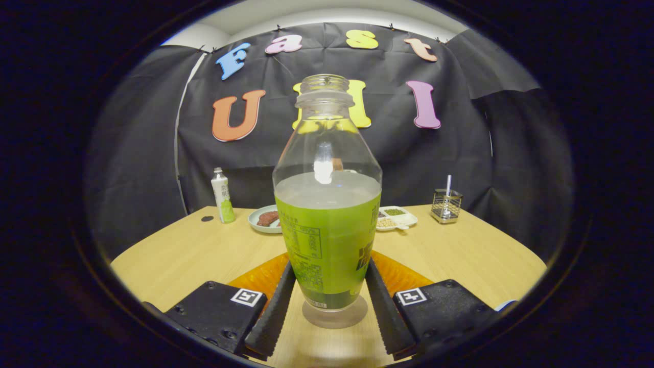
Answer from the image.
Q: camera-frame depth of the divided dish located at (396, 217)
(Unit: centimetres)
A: Somewhere near 46.6cm.
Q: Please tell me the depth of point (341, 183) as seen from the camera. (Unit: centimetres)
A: Roughly 7.7cm from the viewpoint.
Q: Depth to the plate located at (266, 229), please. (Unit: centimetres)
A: That's 41.6cm.
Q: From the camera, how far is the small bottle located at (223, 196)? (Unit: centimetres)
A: Roughly 47.1cm from the viewpoint.
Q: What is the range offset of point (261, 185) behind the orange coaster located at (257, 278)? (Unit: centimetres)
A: Around 59.3cm deeper.
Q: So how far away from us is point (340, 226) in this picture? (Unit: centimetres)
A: It's about 7.8cm away.
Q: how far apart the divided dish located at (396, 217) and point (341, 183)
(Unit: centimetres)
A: approx 44.7cm
